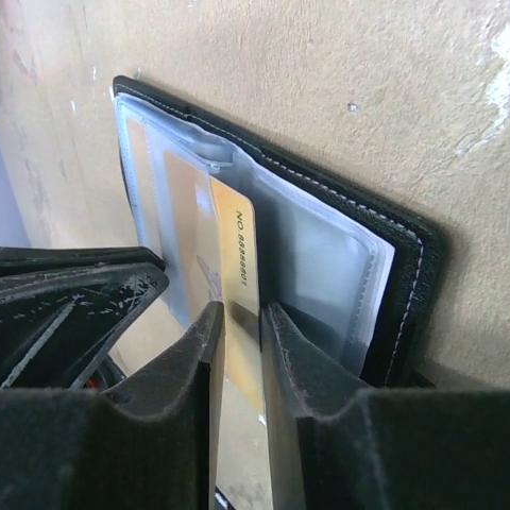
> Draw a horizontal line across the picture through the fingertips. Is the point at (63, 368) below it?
Yes.
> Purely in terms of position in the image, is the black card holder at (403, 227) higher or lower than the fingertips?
In the image, the black card holder at (403, 227) appears higher than the fingertips.
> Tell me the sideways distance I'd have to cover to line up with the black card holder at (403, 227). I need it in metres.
About 0.03 m right.
